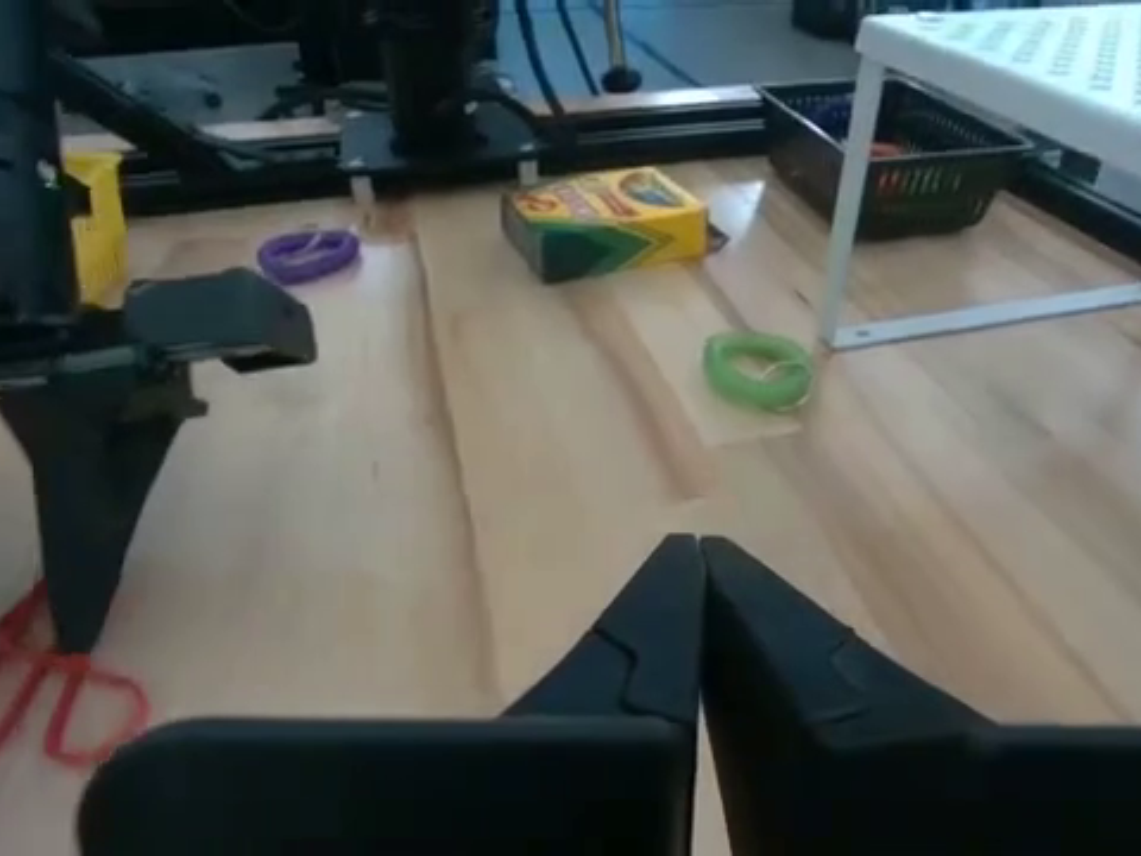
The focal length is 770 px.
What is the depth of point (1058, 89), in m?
0.207
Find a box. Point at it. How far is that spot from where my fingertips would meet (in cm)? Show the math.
Where the fingertips would meet: at (710, 565), depth ≈ 10.9 cm
Box: at (597, 224), depth ≈ 39.9 cm
Forward = object depth − fingertip depth = 39.9 − 10.9 = 29.0 cm
Right of the fingertips ≈ -3.0 cm
Down from the fingertips ≈ -12.6 cm
Total distance = √(forward² + right² + down²) = √(29.0² + (-3.0)² + (-12.6)²) = 31.8 cm
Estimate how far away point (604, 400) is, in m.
0.324
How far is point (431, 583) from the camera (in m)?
0.246
